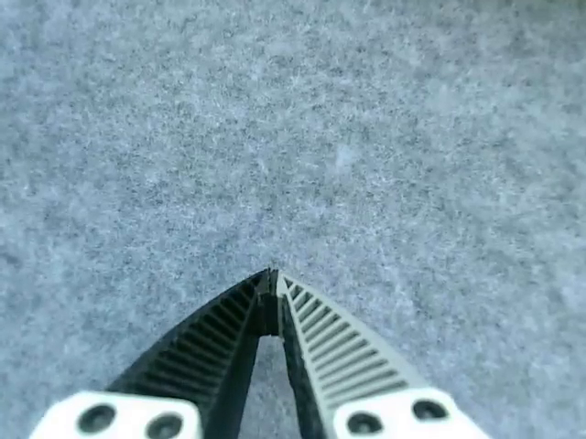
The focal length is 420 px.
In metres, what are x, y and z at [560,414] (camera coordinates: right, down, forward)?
(0.081, 0.059, 0.121)

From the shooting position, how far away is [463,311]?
12.3 cm

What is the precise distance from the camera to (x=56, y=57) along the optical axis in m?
0.130

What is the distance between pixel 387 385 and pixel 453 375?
0.175 feet

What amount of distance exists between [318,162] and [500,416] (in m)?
0.092

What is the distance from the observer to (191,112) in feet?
0.419

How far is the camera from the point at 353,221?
0.124 metres

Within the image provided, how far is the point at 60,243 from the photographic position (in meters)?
0.129

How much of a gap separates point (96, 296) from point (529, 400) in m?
0.133

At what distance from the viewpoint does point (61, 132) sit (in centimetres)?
13.0

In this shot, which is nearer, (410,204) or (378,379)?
(378,379)

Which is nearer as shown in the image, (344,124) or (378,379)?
(378,379)

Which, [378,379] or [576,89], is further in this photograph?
[576,89]

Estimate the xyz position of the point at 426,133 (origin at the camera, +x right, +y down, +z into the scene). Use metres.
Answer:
(0.042, -0.024, 0.125)

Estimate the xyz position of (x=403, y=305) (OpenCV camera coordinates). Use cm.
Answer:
(3.5, 2.7, 12.3)

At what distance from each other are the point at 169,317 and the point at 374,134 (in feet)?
0.273

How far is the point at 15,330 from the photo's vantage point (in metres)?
0.129

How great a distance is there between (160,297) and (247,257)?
0.096ft

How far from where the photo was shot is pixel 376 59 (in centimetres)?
12.6

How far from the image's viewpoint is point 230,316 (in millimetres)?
103
